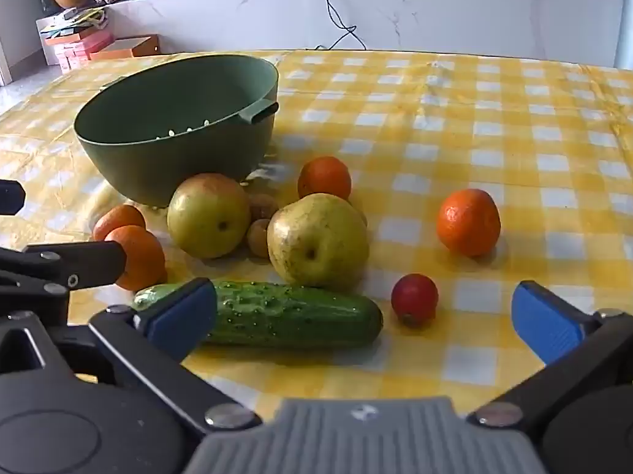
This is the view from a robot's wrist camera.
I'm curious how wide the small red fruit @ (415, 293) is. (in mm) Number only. 28
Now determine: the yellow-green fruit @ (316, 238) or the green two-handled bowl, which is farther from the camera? green two-handled bowl
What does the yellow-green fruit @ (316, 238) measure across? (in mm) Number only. 62
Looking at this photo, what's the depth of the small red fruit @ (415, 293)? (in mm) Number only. 266
